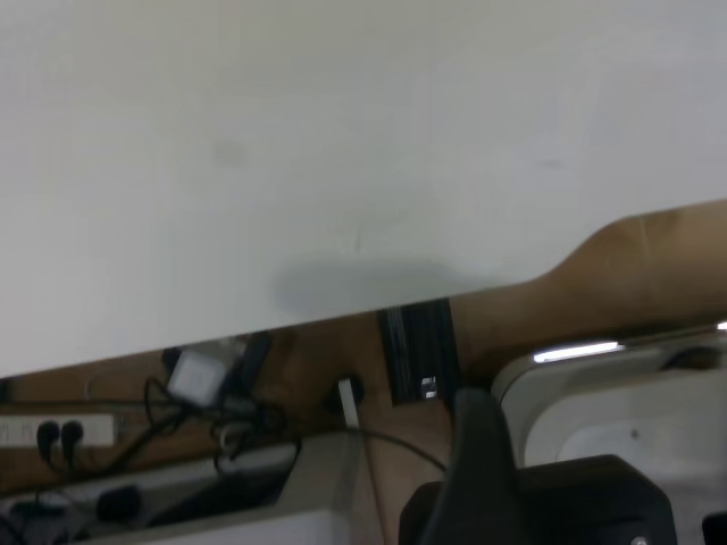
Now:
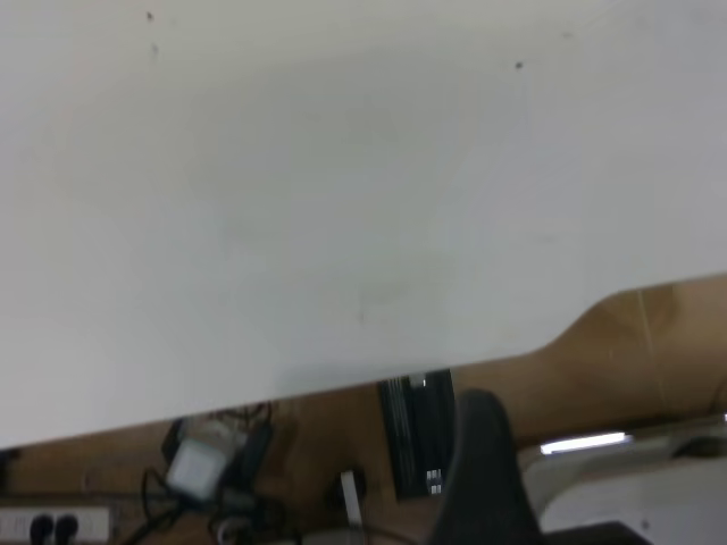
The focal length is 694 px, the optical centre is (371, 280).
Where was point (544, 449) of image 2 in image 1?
[537, 357]
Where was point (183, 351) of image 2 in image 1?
[174, 281]
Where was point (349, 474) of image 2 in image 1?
[346, 381]
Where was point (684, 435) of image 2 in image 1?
[676, 345]
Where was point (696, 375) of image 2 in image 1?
[691, 284]
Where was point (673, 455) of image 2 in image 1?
[661, 368]
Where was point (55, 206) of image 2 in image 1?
[32, 129]
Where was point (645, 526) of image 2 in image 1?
[635, 436]
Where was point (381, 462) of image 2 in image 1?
[377, 370]
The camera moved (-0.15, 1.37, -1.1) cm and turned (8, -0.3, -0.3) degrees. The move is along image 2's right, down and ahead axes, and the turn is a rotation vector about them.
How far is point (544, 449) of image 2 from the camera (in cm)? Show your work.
Same point in image 1: (537, 357)
Lens distortion: small
With the camera's turn undone = (537, 357) rotated by (-8, 0.3, 0.3) degrees = (545, 458)
Parallax in y = 458 - 449 = 9 px, too small to triangulate
Depth by eye: about 105.9 cm
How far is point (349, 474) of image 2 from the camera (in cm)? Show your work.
Same point in image 1: (346, 381)
Lens distortion: small
With the camera's turn undone = (346, 381) rotated by (-8, 0.3, 0.3) degrees = (348, 483)
Parallax in y = 483 - 474 = 9 px, too small to triangulate
Depth by eye: about 121.0 cm
